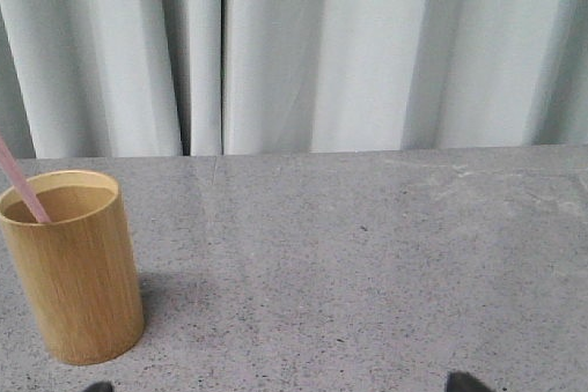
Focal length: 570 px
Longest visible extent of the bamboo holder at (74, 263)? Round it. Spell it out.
Fifteen centimetres.
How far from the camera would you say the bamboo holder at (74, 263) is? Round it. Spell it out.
Thirty-nine centimetres.
